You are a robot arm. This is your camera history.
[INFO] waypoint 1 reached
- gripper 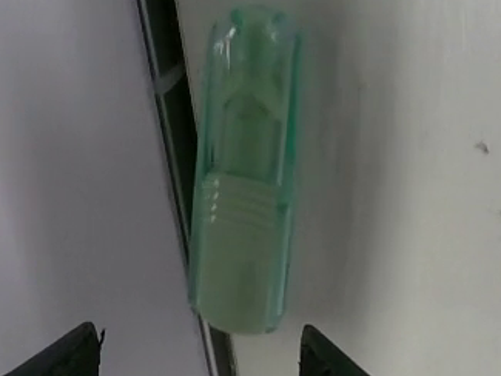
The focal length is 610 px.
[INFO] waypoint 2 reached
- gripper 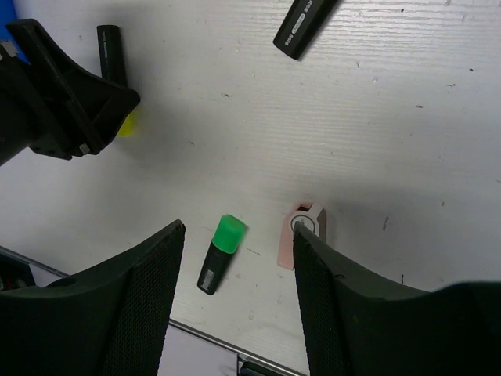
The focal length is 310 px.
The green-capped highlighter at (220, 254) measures 0.027 m across.
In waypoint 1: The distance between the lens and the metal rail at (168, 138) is 0.157 m.
